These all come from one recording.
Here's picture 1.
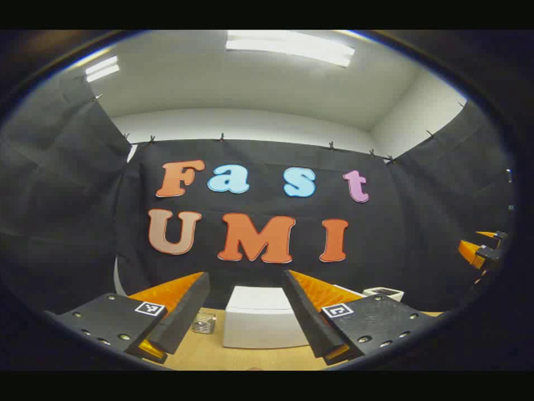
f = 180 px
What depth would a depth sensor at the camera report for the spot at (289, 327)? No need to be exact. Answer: It's 271 millimetres away.
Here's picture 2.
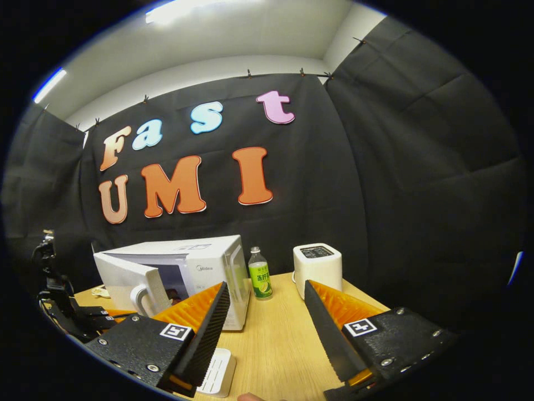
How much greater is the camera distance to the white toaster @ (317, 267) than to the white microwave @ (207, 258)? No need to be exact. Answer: Something like 100 millimetres.
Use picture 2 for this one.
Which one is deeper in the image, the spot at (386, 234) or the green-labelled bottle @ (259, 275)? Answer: It would be the spot at (386, 234).
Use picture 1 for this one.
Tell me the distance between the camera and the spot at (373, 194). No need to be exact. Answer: That's 850 millimetres.
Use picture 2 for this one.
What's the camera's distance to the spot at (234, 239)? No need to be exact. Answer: 500 millimetres, roughly.
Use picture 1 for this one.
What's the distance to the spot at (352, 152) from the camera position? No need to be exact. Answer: Around 993 millimetres.
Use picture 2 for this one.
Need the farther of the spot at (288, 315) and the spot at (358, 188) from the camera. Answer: The spot at (358, 188), by depth.
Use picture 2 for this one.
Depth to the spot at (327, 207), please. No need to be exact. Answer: The camera is 752 millimetres from the spot at (327, 207).
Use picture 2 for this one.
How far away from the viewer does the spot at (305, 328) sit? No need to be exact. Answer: The spot at (305, 328) sits about 302 millimetres away.
